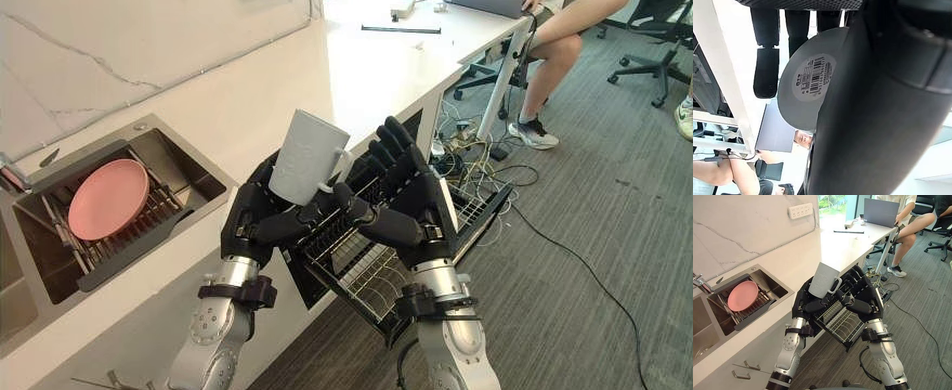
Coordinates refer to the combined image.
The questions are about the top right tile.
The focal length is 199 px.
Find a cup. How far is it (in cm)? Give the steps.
Location: (809, 78)
Edges: (790, 125), (821, 32)
Size in the image = √((821 - 790)² + (125 - 32)²) = 98 px
Physical size ≈ 6.0 cm
Depth = focal length × physical size / size in the image = 199 × 6.0 / 98 = 12.2 cm
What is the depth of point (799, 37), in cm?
15.3
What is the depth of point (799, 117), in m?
0.113
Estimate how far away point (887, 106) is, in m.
0.048
